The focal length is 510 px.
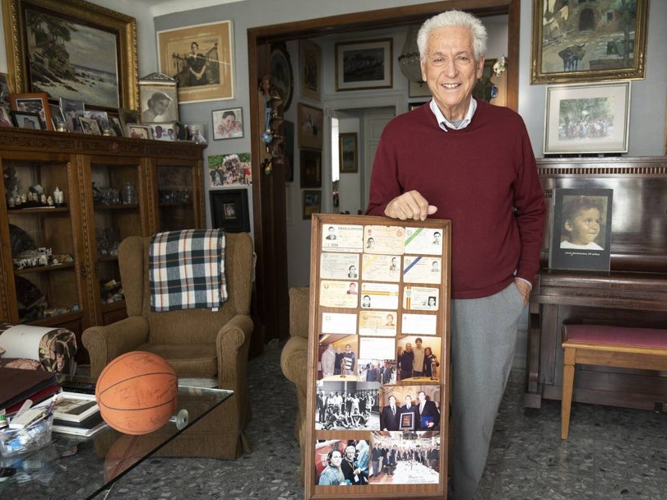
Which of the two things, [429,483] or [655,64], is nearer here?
[429,483]

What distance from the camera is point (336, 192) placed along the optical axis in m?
5.92

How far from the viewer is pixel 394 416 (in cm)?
147

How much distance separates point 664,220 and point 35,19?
4006 millimetres

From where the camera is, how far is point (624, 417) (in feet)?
9.23

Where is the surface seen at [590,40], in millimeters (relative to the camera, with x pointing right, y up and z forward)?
(1514, 1230, 2939)

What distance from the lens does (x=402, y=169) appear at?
5.09 ft

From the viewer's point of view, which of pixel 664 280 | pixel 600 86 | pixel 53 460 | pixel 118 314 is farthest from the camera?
pixel 118 314

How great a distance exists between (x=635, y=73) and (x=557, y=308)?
143cm

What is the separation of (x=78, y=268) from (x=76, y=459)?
6.75 ft

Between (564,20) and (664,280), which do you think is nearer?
(664,280)

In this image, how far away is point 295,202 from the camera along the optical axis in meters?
4.79

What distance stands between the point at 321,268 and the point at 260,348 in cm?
272

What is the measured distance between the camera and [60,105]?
3.42 m

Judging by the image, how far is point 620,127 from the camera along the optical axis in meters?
2.90

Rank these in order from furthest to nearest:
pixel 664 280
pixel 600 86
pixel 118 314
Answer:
pixel 118 314 → pixel 600 86 → pixel 664 280

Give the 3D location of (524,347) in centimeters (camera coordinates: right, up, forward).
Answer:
(127, -65, 335)

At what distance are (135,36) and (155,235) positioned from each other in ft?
6.52

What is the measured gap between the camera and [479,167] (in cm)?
148

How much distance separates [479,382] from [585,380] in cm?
172

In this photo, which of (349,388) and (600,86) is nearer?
(349,388)

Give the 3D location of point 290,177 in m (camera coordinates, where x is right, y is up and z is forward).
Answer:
(-0.39, 0.67, 4.68)

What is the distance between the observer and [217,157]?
162 inches
